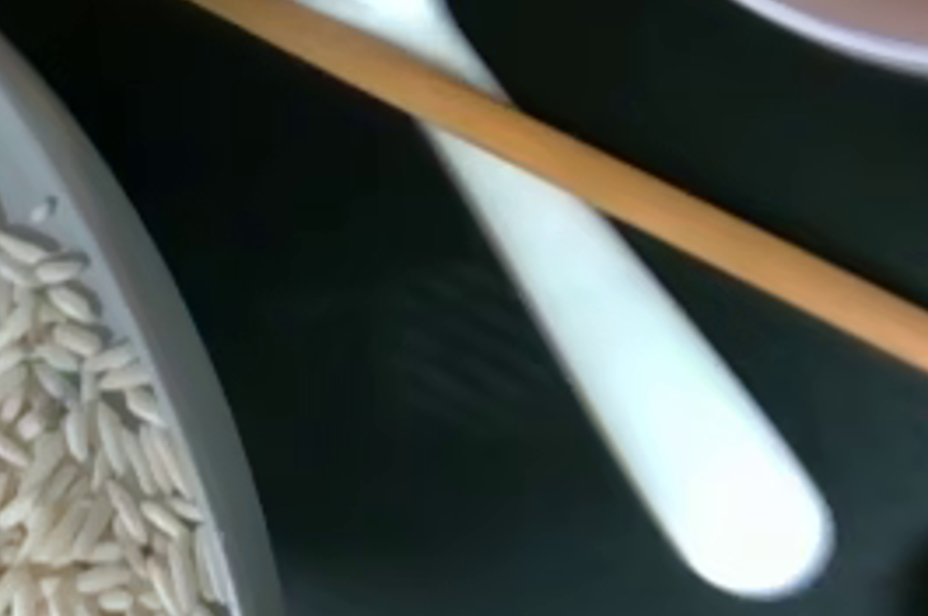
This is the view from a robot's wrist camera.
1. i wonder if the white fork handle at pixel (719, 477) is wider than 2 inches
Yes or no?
No
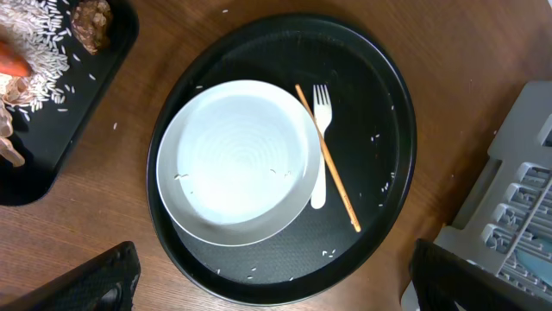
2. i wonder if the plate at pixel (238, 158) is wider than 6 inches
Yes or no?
Yes
